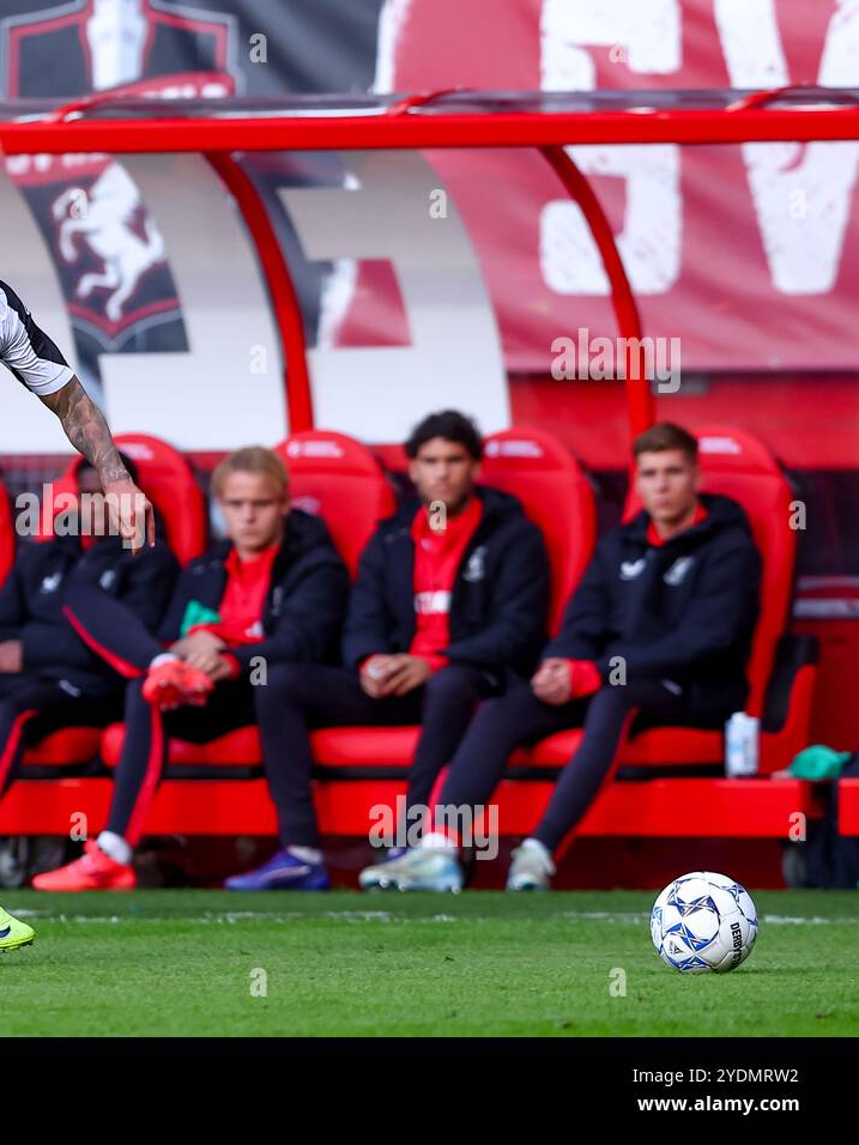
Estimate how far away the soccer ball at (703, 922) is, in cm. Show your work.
Opposite edges: (648, 922), (759, 922)
Physical size ≈ 21.6 cm
Size in pixels = 759 − 648 = 111 px
Focal length ≈ 5360 px
Depth = focal length × physical size / size in pixels = 5360 × 21.6 / 111 = 1043.0 cm
